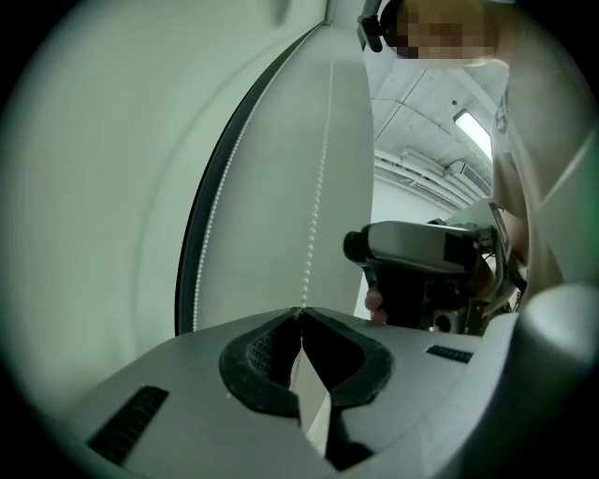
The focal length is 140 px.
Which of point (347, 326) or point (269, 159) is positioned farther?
point (269, 159)

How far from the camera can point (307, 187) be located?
216 millimetres

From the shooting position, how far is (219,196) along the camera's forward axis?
0.620ft

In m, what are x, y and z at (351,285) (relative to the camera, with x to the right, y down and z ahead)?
(0.074, 0.066, 0.192)

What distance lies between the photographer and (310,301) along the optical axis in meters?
0.188

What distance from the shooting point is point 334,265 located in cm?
19.7

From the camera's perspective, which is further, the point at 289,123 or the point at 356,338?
the point at 289,123

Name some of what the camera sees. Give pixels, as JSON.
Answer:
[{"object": "chain", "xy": [316, 201]}]

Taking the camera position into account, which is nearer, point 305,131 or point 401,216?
point 305,131

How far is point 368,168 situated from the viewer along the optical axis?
0.212 metres

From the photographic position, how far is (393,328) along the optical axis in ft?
0.204

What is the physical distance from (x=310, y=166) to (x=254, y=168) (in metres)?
0.091

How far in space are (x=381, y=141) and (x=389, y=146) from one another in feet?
0.504

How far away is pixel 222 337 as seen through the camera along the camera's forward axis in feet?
0.198

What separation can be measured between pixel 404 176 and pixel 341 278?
2312 millimetres

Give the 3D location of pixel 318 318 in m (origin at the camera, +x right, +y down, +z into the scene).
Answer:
(0.012, 0.051, 0.084)

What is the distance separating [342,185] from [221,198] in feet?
0.613

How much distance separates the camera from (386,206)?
6.291 ft
